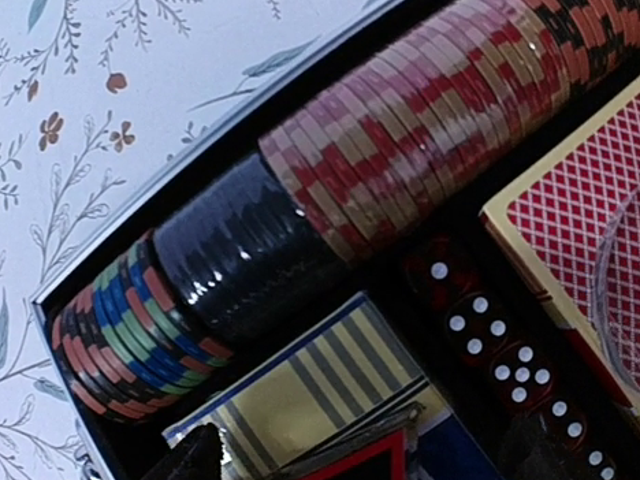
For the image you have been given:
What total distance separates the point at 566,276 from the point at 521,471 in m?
0.044

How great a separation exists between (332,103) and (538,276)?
59 mm

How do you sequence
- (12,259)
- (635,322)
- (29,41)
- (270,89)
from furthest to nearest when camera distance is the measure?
(29,41) → (12,259) → (270,89) → (635,322)

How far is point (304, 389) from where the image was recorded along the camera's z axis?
4.03 inches

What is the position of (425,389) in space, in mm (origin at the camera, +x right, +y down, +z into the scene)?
(22, 33, 96)

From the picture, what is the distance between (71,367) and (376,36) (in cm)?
11.2

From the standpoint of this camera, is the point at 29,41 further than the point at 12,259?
Yes

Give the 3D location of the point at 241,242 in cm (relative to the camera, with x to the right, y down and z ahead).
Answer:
(-1.7, 0.1, 9.8)

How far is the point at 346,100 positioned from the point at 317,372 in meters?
0.060

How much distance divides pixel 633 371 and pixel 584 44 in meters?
0.074

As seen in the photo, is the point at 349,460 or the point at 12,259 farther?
the point at 12,259

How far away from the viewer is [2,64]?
7.86 inches

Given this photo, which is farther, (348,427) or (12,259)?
(12,259)

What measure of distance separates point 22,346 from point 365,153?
163 millimetres

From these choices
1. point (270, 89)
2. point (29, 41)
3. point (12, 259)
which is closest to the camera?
point (270, 89)

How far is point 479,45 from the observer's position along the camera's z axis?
0.293 feet

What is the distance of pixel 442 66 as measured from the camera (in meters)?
0.091

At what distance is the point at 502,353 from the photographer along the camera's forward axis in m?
0.100

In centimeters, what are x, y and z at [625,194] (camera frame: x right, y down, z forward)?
(6.9, -0.9, 8.9)

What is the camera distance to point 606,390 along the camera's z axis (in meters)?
0.091

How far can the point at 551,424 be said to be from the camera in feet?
0.308

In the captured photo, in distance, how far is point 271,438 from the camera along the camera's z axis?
10.2 centimetres

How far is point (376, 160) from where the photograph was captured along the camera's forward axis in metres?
0.093
